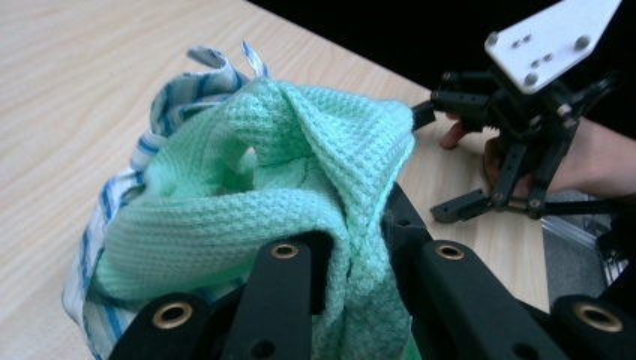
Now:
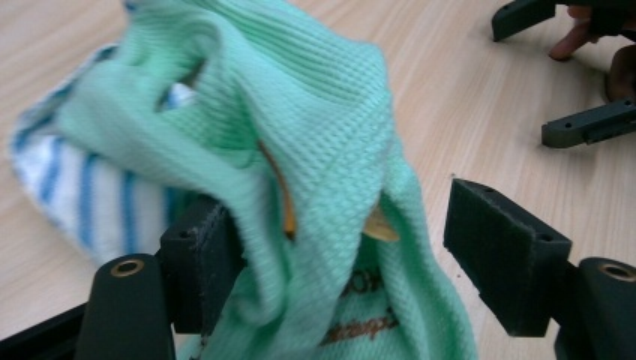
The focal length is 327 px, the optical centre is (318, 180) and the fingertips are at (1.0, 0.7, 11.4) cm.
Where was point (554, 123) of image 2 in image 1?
[437, 208]
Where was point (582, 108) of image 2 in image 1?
[464, 189]
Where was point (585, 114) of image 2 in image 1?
[456, 201]
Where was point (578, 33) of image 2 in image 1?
[456, 129]
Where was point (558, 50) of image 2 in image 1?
[445, 141]
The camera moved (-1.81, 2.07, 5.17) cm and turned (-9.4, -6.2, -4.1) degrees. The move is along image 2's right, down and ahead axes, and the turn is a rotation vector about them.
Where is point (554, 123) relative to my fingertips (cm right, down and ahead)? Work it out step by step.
Same point in image 1: (437, 208)
Lens distortion: small
With the camera's turn undone = (437, 208) rotated by (9.4, 6.2, 4.1) degrees = (478, 164)
Parallax in x = 478 − 554 = -76 px
Pixels from centre = 478 − 318 = 160 px
Depth = (focal length × move right − pixels from centre × move ahead) ÷ parallax = (327 × (-1.81) − 160 × 5.17) ÷ (-76) = (-591.87 − 827.2) ÷ (-76) = -1419.07 ÷ (-76) = 18.7 cm
Right of the camera ≈ 13.7 cm
Down from the camera ≈ -3.3 cm
From the fingertips = (right, down, depth) − fingertips = (13.7, -3.3, 18.7) − (1.0, 0.7, 11.4) = (12.7, -4.0, 7.3) cm
Is that point where the fingertips would close? no
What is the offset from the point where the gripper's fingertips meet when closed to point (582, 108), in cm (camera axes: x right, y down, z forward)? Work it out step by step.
Same point in image 1: (464, 189)
Lens distortion: small
With the camera's turn undone = (464, 189) rotated by (9.4, 6.2, 4.1) degrees = (511, 147)
Parallax in x = 511 − 582 = -71 px
Pixels from centre = 511 − 318 = 193 px
Depth = (focal length × move right − pixels from centre × move ahead) ÷ parallax = (327 × (-1.81) − 193 × 5.17) ÷ (-71) = (-591.87 − 997.81) ÷ (-71) = -1589.68 ÷ (-71) = 22.4 cm
Right of the camera ≈ 18.4 cm
Down from the camera ≈ -5.0 cm
From the fingertips = (right, down, depth) − fingertips = (18.4, -5.0, 22.4) − (1.0, 0.7, 11.4) = (17.4, -5.7, 11.0) cm
Is that point where the fingertips would close? no
